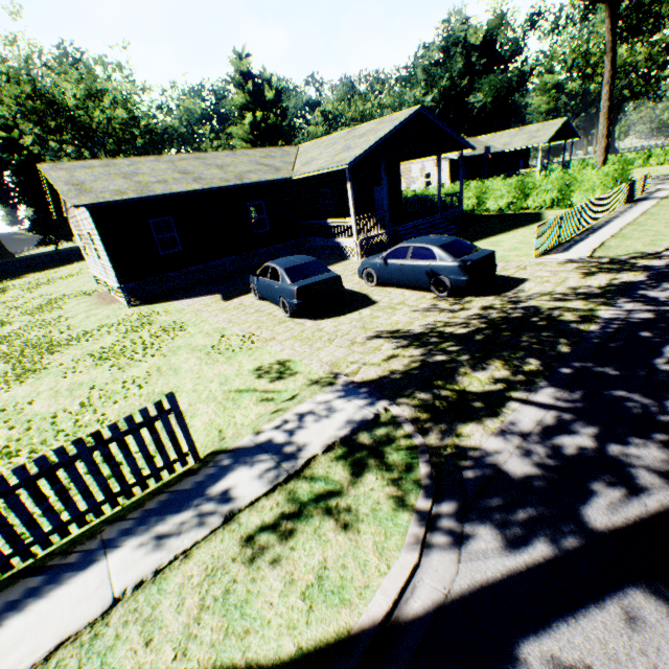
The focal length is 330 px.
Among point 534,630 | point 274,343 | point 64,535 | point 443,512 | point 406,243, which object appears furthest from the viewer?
point 406,243

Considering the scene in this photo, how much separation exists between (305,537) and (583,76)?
292ft

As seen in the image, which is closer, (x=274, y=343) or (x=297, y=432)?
(x=297, y=432)

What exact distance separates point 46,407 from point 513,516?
31.8 feet

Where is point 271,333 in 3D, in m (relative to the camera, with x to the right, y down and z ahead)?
(-1.87, -0.02, 9.91)

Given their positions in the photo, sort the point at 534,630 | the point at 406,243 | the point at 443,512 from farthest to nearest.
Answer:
the point at 406,243 > the point at 443,512 > the point at 534,630

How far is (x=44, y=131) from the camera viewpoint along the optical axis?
4416 cm

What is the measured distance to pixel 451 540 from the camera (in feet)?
11.9

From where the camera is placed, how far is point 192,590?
347 centimetres

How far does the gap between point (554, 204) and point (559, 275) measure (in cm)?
1534

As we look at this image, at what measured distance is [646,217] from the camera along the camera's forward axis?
15.9m

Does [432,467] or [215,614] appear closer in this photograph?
[215,614]

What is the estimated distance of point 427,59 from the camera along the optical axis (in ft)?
175

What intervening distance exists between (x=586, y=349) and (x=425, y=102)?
5740 cm

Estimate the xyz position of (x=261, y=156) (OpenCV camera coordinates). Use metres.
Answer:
(-4.60, -11.29, 21.19)

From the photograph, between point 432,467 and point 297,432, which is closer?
point 432,467

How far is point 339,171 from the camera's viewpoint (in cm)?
2144

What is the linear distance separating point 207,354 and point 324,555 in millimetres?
6775

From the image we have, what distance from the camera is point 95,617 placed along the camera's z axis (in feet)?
11.1

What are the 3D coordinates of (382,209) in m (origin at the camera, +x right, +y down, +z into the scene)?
(3.52, -9.25, 24.77)

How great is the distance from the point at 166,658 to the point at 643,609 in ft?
13.6

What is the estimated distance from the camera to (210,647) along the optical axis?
300 centimetres

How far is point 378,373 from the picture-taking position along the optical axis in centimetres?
691
